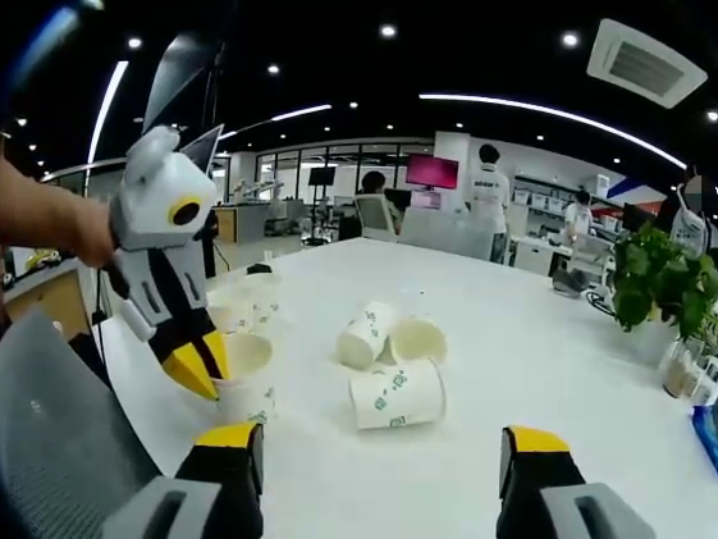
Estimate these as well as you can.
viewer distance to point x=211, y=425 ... 21.7 cm.
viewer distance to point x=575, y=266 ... 208.7 cm.
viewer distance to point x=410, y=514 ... 14.3 cm.
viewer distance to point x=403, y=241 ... 127.4 cm.
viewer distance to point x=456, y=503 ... 14.8 cm.
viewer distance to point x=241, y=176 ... 533.3 cm.
